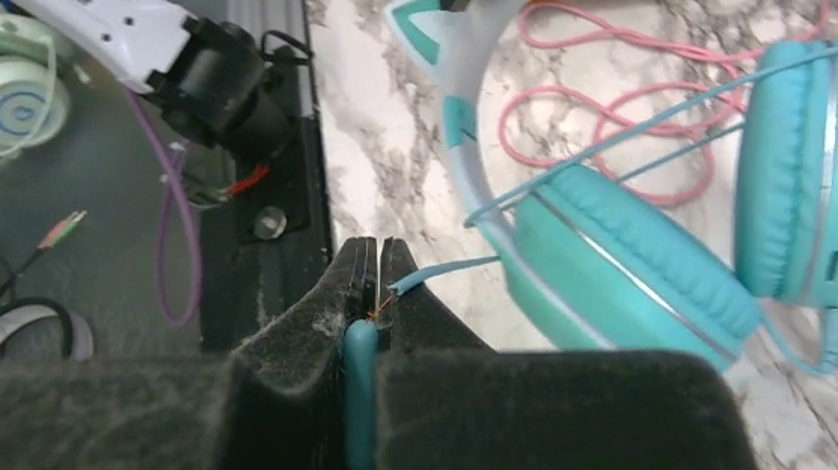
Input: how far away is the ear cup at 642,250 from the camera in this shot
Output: 0.188 metres.
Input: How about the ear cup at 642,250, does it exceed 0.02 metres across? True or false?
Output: True.
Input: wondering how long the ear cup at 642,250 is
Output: 0.081 metres.
